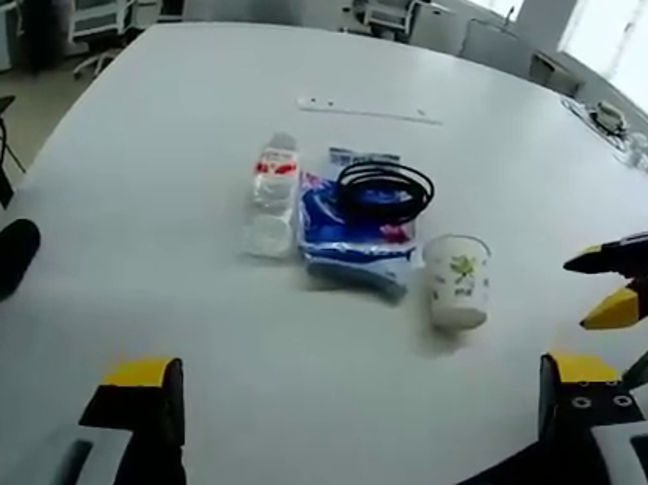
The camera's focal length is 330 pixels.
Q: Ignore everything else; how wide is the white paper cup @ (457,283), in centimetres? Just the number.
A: 6.3
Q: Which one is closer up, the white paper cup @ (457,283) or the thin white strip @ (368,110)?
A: white paper cup
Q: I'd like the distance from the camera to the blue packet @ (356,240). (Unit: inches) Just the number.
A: 13.5
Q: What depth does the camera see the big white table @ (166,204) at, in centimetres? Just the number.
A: 33.2
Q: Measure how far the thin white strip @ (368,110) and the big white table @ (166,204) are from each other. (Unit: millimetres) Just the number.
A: 408
